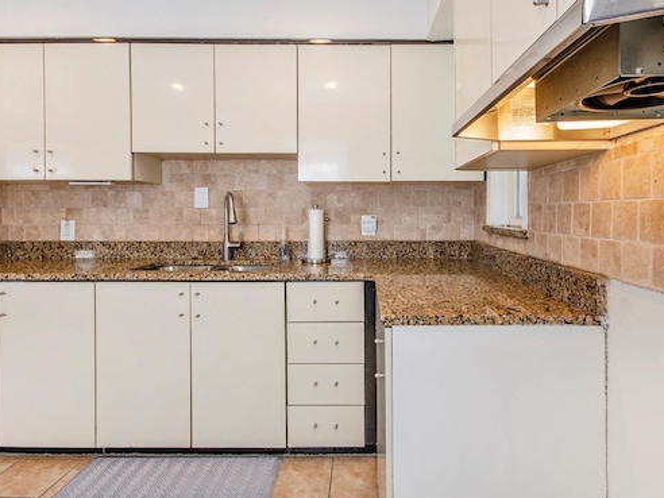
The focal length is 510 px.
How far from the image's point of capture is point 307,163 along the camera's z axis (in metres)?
2.61

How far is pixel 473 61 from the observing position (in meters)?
1.58

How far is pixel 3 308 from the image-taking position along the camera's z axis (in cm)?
242

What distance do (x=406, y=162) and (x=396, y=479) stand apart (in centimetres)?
168

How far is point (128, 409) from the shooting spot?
7.88 ft

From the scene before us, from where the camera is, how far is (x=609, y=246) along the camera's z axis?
51.8 inches

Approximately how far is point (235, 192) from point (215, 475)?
1.49 m

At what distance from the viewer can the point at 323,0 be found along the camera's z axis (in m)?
2.60

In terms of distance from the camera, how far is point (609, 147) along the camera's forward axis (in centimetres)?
134

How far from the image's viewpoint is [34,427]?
8.00 feet

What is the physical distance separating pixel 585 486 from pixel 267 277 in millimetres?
1482

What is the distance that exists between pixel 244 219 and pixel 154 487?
1.42 m

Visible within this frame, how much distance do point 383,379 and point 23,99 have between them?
239 centimetres

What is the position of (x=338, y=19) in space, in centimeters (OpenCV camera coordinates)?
(3, -118, 260)

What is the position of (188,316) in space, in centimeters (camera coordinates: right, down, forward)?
(-65, 31, 236)

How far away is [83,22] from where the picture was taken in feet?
8.69

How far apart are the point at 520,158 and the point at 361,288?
985 millimetres

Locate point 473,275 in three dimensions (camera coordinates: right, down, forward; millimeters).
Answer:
(605, 116, 2145)

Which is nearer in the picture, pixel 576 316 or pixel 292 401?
pixel 576 316

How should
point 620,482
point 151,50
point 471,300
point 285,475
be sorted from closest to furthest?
point 620,482, point 471,300, point 285,475, point 151,50

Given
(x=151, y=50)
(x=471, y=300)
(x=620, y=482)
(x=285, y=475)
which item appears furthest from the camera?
(x=151, y=50)

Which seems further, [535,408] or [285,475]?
[285,475]

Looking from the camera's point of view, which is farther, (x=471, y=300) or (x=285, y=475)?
(x=285, y=475)
